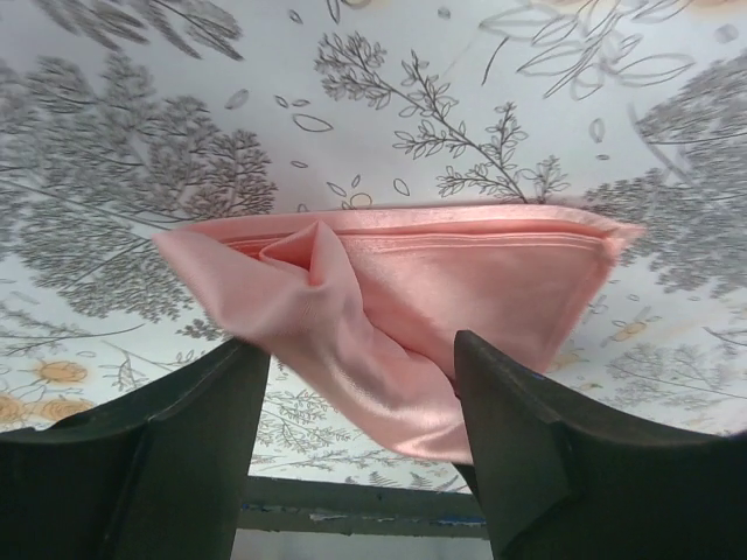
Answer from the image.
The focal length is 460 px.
**Question:** How far ahead along the tool axis is the glossy pink cloth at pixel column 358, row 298 from the TCP?
(1) 4.5 centimeters (2) 2.5 centimeters
**Answer:** 2

